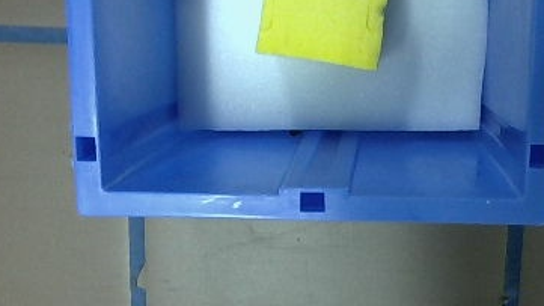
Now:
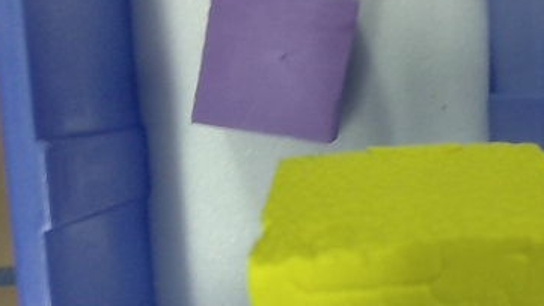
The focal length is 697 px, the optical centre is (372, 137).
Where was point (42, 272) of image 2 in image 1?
out of view
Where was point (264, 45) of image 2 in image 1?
out of view
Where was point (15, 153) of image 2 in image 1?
out of view
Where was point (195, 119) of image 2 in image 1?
out of view
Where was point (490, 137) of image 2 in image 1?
out of view
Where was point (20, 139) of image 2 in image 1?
out of view
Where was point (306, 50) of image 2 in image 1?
out of view
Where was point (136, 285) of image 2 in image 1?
[161, 42]
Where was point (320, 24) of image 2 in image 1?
out of view
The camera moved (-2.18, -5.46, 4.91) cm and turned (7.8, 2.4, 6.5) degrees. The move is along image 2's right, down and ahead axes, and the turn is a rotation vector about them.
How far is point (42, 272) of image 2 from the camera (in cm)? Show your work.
Match in image 1: out of view, so can't triangulate
Depth by eye ≈ 23.8 cm
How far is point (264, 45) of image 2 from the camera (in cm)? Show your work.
Match in image 1: out of view, so can't triangulate
Depth by eye ≈ 27.9 cm
